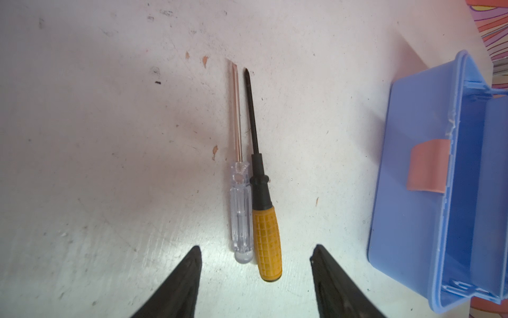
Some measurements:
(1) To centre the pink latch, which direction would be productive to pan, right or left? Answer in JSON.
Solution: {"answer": "right"}
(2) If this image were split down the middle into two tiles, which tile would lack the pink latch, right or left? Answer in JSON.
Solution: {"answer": "left"}
